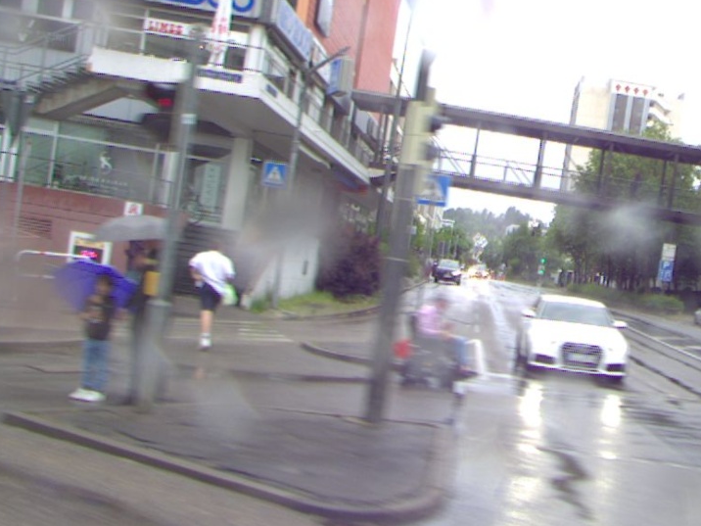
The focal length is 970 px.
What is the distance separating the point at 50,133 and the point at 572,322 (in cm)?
2251

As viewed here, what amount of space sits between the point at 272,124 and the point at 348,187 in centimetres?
1783

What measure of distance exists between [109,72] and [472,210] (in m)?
12.7

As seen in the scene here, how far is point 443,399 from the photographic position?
510 inches

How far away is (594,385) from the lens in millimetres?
17138

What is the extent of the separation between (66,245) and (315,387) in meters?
14.7

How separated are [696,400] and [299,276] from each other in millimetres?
16421

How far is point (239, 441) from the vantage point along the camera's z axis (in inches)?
323

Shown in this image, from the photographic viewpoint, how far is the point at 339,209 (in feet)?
170

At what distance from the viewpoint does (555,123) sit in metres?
46.0

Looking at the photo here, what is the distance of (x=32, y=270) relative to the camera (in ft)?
75.1

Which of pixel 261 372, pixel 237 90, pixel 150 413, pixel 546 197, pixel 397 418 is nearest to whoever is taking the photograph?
pixel 150 413

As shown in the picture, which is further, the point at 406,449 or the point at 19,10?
the point at 19,10

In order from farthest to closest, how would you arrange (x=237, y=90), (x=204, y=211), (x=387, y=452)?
(x=204, y=211)
(x=237, y=90)
(x=387, y=452)

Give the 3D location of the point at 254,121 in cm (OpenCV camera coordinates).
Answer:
(-278, -411, 3054)

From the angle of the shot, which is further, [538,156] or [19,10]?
[538,156]

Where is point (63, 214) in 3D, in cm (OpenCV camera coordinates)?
(-701, -116, 2599)

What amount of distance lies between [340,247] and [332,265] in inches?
25.9

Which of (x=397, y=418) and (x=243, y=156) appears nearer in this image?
(x=397, y=418)

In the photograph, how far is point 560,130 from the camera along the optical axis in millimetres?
46090

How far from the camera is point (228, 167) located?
33435 millimetres

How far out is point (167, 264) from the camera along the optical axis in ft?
29.2

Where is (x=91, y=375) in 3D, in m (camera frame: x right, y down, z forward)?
(-2.51, 1.09, 10.20)
